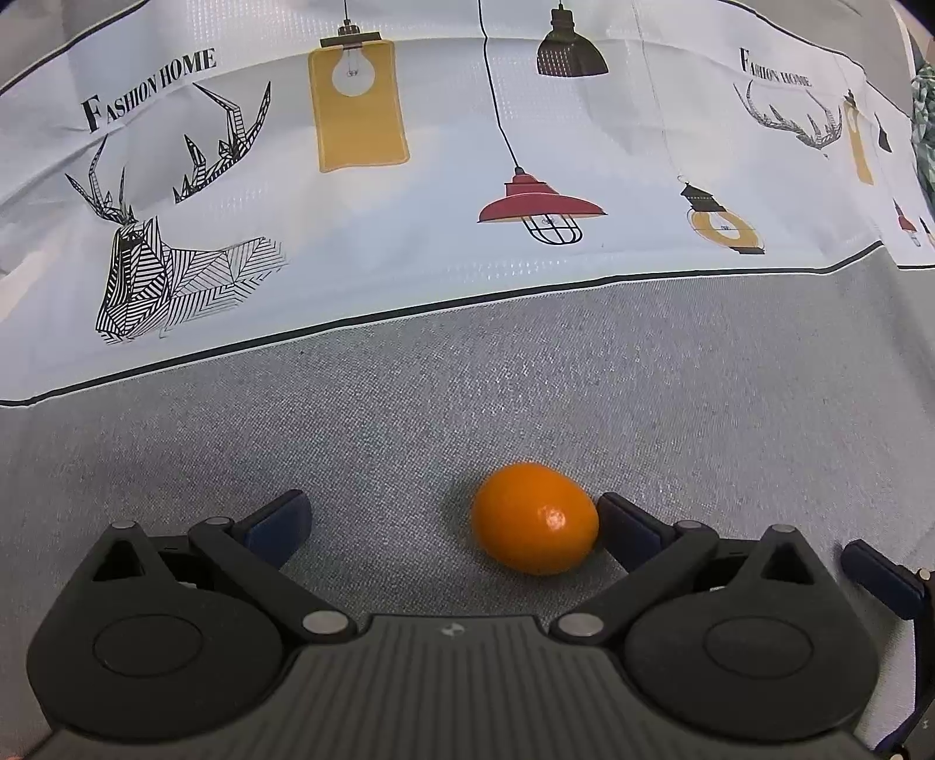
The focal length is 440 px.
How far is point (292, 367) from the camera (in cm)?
17.9
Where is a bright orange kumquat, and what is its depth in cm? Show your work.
Location: (534, 517)
Edges: (509, 567), (560, 473)
Size in the image = √((560 − 509)² + (567 − 473)²) = 107 px
Real size ≈ 3.3 cm
Distance = focal length × real size ÷ size in the image = 440 × 3.3 ÷ 107 = 13.6 cm
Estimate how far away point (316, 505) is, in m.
0.15
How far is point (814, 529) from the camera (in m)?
0.14
